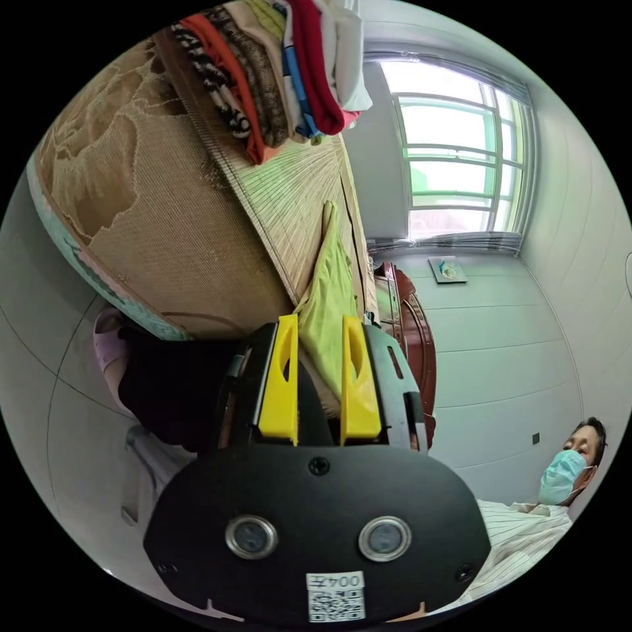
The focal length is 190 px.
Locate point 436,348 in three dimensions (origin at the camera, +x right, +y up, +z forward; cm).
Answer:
(155.8, -34.4, 214.1)

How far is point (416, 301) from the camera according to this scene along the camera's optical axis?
244.1 centimetres

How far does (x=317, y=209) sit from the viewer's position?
0.42 meters

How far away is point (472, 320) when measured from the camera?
2.15m

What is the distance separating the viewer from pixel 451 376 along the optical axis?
1899mm

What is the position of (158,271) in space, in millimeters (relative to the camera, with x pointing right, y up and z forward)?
(-180, 57, 159)

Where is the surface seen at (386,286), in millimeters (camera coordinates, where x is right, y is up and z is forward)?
(972, 510, 2533)

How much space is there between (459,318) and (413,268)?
45.90 inches

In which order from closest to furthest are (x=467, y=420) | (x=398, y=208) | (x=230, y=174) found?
(x=230, y=174) → (x=467, y=420) → (x=398, y=208)

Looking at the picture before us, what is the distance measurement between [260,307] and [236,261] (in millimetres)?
74

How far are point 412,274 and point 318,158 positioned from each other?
2.86m

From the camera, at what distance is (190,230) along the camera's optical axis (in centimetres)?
14.7

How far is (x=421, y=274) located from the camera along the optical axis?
9.119 feet

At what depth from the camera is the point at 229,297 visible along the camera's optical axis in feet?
0.72

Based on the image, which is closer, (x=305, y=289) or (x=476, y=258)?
(x=305, y=289)

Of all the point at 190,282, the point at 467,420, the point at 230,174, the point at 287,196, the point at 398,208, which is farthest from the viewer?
the point at 398,208

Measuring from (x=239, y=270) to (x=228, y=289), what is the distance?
0.098ft

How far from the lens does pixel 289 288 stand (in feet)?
0.82

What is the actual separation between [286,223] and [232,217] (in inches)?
3.89

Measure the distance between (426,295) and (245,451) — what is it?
3061 mm

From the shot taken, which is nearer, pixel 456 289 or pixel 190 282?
pixel 190 282

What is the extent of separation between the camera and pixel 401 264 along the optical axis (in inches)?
118.12

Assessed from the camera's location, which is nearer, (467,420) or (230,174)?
(230,174)
